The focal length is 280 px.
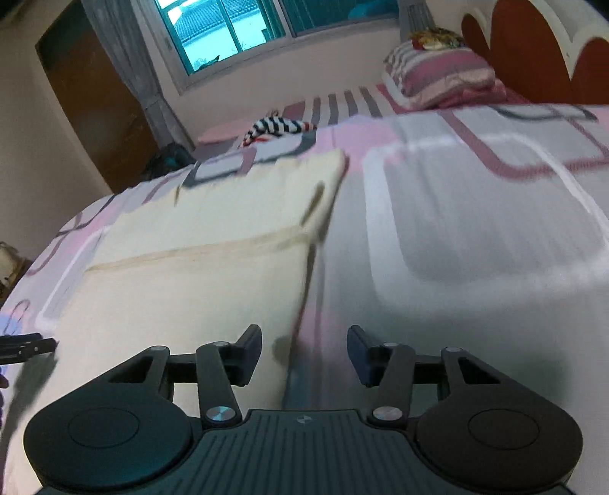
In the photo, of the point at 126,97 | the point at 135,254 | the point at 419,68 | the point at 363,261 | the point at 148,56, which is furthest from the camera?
the point at 126,97

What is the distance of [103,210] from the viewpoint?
57.5 cm

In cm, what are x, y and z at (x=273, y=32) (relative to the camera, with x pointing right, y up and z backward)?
(-21.4, 156.3, -144.2)

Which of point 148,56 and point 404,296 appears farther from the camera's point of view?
point 148,56

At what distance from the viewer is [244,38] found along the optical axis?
1481 mm

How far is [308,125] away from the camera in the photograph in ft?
3.066

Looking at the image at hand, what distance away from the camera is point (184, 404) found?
0.549 feet

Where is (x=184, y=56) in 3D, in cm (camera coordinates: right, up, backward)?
(-89.4, 153.3, -154.5)

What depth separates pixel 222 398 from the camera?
6.2cm

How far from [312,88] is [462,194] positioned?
1800mm

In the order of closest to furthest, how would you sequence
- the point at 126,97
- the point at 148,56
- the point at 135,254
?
1. the point at 135,254
2. the point at 148,56
3. the point at 126,97

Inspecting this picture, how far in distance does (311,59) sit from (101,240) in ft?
5.662

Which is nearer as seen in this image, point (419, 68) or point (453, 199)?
point (453, 199)

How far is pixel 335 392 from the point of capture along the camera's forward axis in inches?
6.08

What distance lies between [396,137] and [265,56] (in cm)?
171.3

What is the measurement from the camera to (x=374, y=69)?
1.502m

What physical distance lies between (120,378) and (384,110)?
1408 mm

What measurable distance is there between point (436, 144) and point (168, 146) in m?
1.050

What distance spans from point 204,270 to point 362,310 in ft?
0.536

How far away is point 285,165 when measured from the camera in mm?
373

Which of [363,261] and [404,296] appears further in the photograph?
[363,261]

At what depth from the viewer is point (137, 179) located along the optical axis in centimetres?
213.5

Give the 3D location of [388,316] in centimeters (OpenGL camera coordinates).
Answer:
(5.4, -3.5, -17.9)
